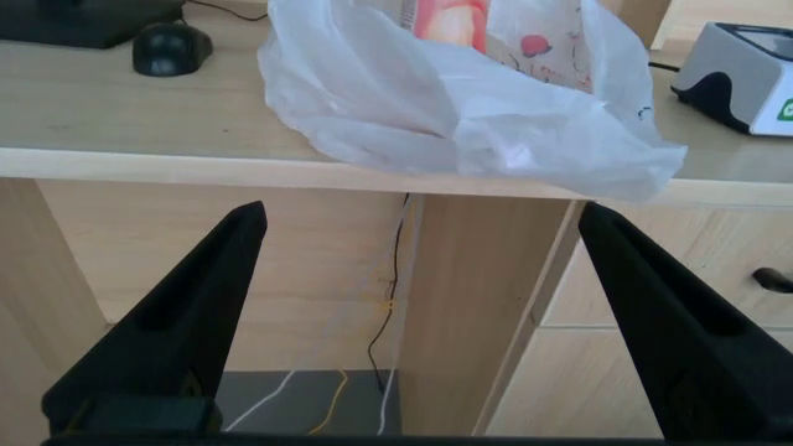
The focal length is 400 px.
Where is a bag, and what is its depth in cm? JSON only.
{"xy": [497, 124], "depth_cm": 15.2}
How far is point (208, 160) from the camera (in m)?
0.234
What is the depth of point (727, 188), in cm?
26.6
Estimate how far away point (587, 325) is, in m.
0.354
